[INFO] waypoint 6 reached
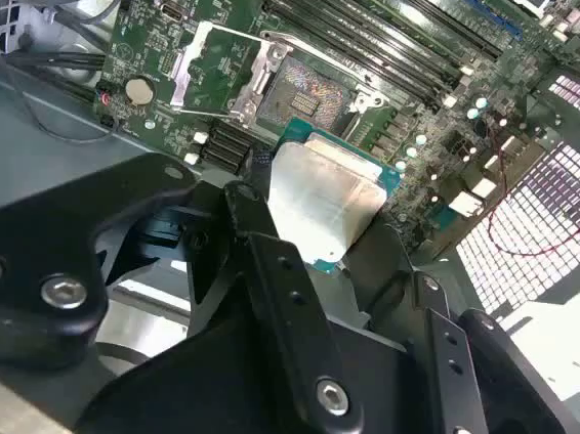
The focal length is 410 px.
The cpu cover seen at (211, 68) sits 29.6 cm from the camera.
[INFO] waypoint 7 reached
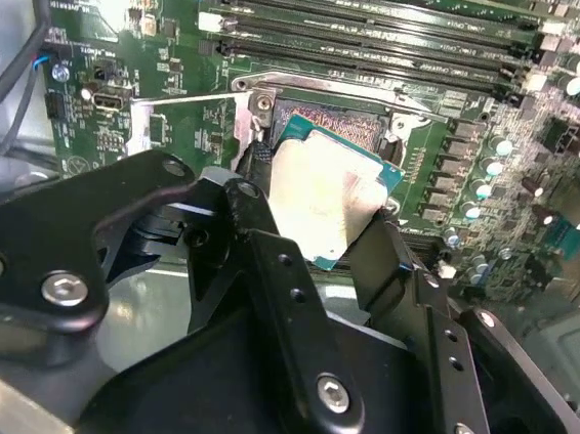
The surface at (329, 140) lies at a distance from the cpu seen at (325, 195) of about 2.0 cm.
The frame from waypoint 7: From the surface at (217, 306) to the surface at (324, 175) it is 6.4 cm.
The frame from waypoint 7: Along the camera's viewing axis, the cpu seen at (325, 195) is 14.3 cm out.
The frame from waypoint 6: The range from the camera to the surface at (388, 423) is 7.0 cm.
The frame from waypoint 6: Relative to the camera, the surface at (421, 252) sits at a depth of 36.0 cm.
